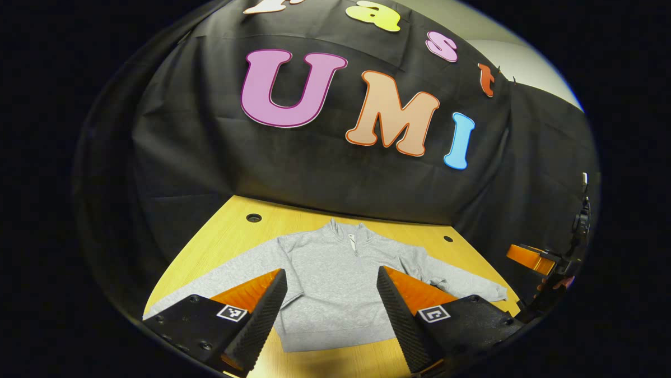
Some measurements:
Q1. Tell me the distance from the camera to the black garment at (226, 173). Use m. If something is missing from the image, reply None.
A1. None

